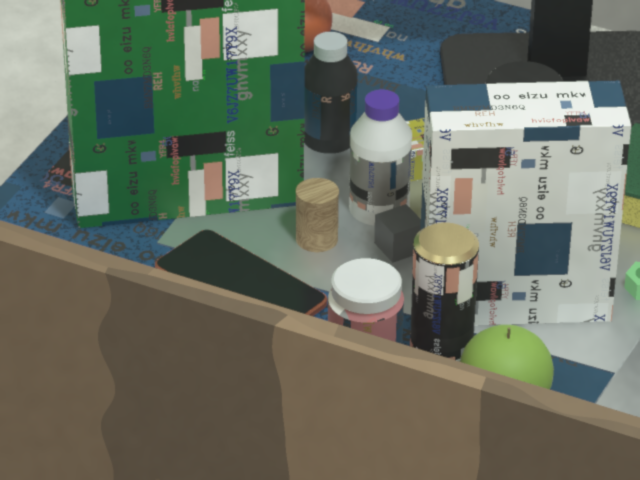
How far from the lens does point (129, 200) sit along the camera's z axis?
2.338 m

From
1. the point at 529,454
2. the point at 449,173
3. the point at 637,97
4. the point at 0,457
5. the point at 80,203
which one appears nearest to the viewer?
the point at 529,454

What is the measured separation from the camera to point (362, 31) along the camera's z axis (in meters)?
2.602

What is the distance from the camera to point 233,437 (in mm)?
1867

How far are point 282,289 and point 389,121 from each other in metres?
0.177

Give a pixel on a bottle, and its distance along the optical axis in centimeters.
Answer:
(329, 95), 239.8 centimeters

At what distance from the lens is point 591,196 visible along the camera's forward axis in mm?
2166

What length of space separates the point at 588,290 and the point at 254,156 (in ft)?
1.071

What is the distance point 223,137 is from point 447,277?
29.8cm

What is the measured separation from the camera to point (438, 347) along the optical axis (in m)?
2.163

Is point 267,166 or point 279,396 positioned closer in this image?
point 279,396

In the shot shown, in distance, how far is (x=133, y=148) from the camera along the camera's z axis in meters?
2.303

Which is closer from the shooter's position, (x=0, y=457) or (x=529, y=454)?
(x=529, y=454)

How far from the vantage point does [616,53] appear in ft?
8.390

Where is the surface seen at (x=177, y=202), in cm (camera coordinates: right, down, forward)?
(-12.8, -3.4, 234.9)

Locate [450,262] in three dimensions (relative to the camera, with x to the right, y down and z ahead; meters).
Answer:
(0.105, 0.018, 2.108)

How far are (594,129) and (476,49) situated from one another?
0.454 m

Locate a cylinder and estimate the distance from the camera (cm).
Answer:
(317,214), 229.7 cm

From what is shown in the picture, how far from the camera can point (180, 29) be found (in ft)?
7.332
